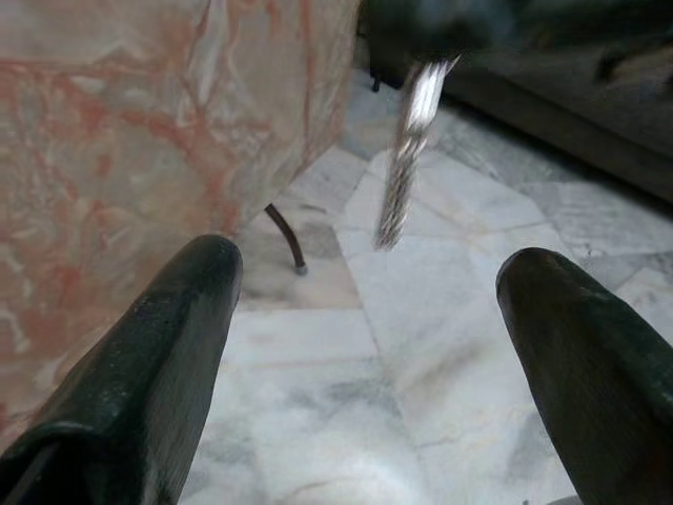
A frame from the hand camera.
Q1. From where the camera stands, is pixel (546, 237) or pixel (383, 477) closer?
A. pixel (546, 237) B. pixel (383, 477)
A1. B.

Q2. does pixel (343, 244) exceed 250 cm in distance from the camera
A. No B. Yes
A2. A.

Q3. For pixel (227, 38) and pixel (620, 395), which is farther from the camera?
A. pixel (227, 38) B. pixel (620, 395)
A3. A.

